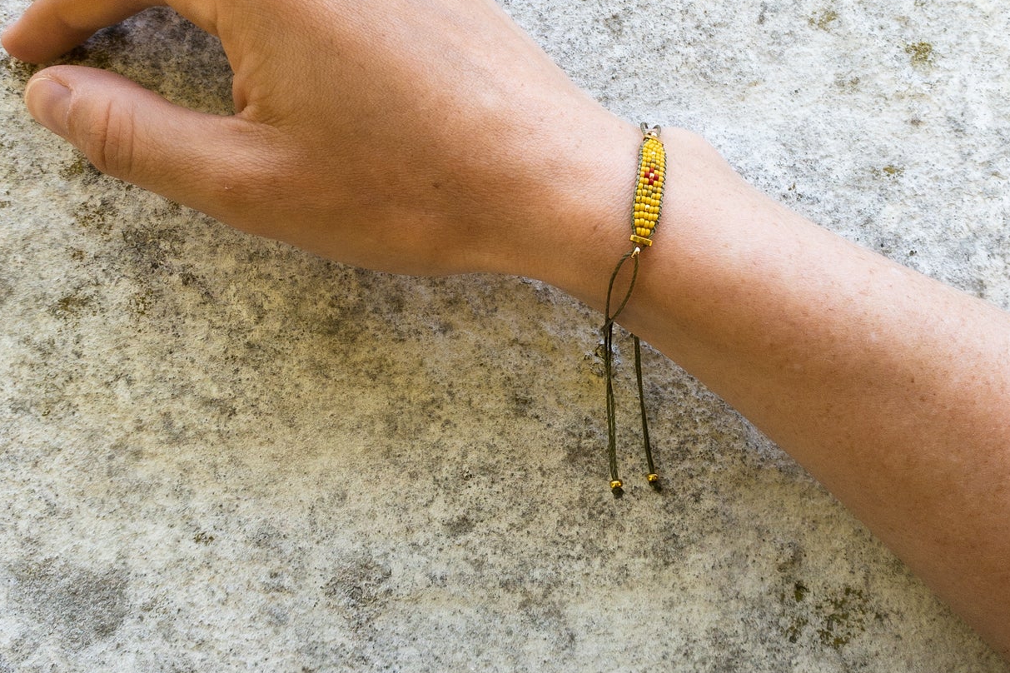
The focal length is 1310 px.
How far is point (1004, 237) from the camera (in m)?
0.370
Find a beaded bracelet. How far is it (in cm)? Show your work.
Position in the image: (639, 241)
Endpoints: (616, 491), (649, 128)
Span in the image = sqrt((649 - 616)^2 + (491 - 128)^2) = 364 px
Physical span ≈ 9.0 cm
Depth = focal length * physical span / span in the image = 1310 * 9.0 / 364 = 32.4 cm
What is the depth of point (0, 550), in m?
0.345
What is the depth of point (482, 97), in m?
0.326
